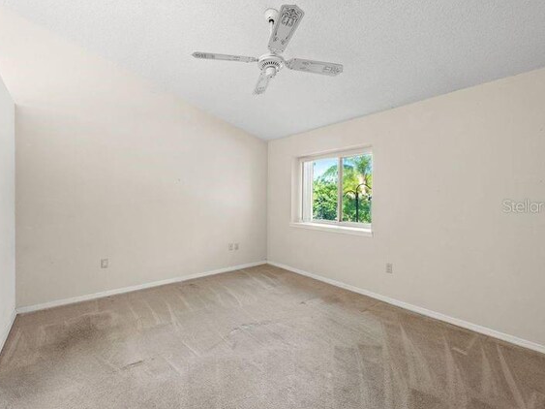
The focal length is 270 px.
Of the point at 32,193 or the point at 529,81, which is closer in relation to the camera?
the point at 529,81

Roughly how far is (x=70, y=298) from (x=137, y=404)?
216 centimetres

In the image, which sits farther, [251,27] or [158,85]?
[158,85]

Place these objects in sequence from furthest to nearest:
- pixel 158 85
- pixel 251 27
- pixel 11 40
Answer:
pixel 158 85 > pixel 11 40 > pixel 251 27

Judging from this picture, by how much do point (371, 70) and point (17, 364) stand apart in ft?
12.5

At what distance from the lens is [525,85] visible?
2371 millimetres

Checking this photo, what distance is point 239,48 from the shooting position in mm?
2594

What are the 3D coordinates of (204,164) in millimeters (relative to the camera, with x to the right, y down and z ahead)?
(-1078, -638, 4274)

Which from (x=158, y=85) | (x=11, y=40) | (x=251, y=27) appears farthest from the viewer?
(x=158, y=85)

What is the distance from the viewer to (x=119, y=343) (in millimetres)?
2326

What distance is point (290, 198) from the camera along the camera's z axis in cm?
469

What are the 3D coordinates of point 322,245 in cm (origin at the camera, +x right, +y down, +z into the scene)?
(76, 62, 413)

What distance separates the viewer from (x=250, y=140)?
485 centimetres

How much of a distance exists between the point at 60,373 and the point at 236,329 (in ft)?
4.52

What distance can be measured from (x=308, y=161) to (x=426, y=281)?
254cm

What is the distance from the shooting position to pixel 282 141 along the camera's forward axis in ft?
15.8

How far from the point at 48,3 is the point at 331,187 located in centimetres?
394

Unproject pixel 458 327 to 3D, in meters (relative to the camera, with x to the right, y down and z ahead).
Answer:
(1.82, 1.20, 2.70)

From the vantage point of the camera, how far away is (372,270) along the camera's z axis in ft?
11.4

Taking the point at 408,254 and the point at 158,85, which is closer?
the point at 408,254

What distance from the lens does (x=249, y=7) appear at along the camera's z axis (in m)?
2.14

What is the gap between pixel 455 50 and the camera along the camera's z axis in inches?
86.2

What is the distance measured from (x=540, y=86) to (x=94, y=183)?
458 centimetres
